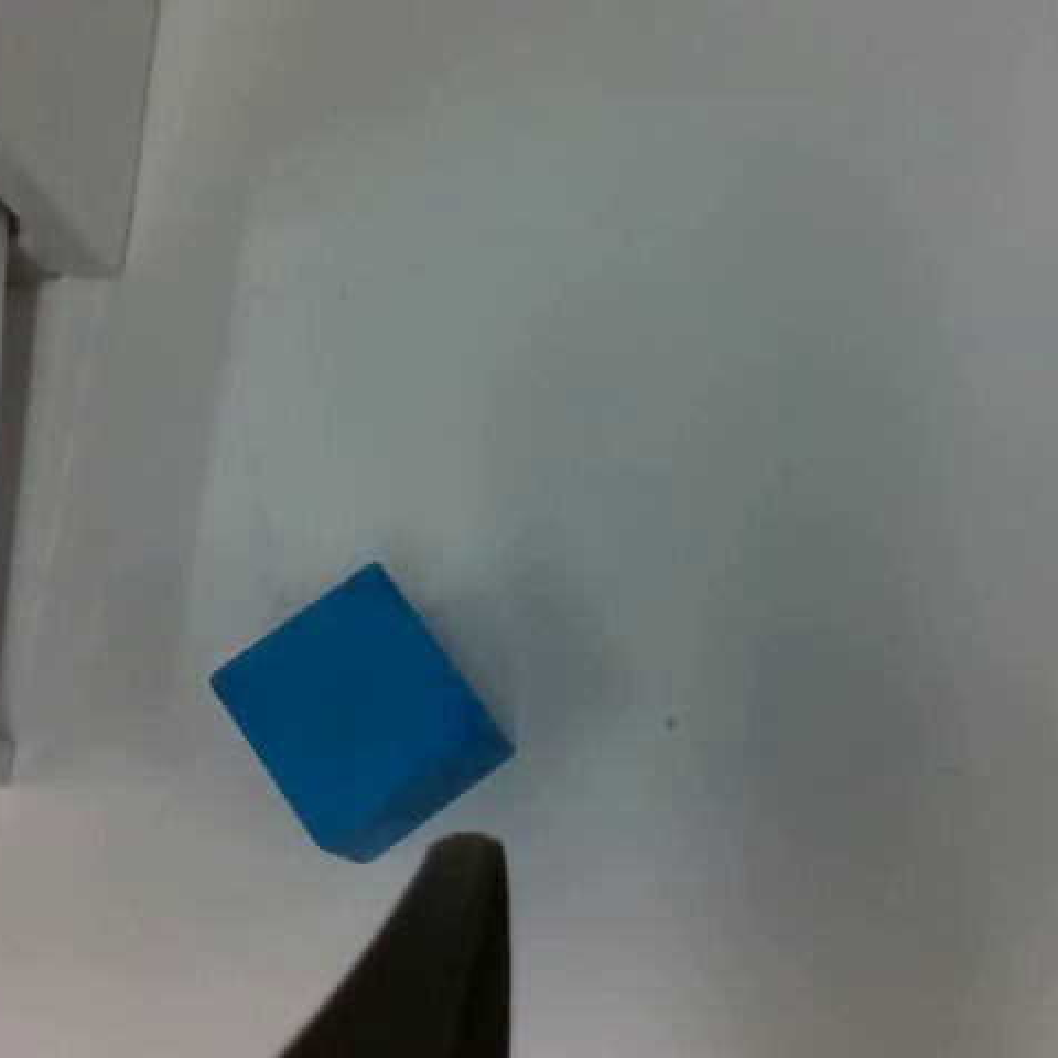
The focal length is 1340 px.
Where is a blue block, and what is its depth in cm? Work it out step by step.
Location: (369, 728)
Endpoints: (290, 621), (428, 814)
Apparent span = sqrt((428 - 290)^2 + (814 - 621)^2) = 237 px
True span: about 5.9 cm
Distance from the camera = focal length * true span / apparent span = 1340 * 5.9 / 237 = 33.4 cm
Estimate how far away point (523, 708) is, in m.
0.357
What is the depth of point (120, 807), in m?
0.357
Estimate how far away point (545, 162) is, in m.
0.405
